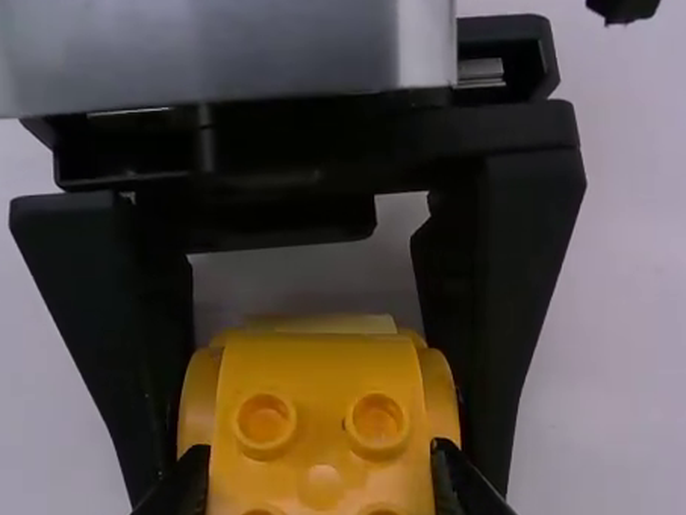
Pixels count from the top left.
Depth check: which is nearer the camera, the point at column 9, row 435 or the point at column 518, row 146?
point at column 518, row 146

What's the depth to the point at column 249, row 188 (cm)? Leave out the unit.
9.6

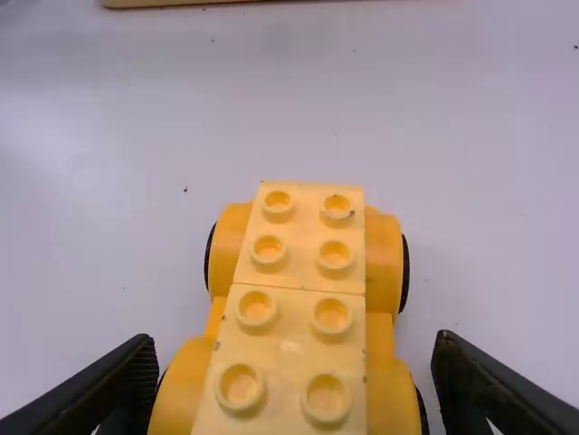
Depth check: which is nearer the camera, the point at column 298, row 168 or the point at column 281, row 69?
point at column 298, row 168

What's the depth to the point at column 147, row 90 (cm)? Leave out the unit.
23.0

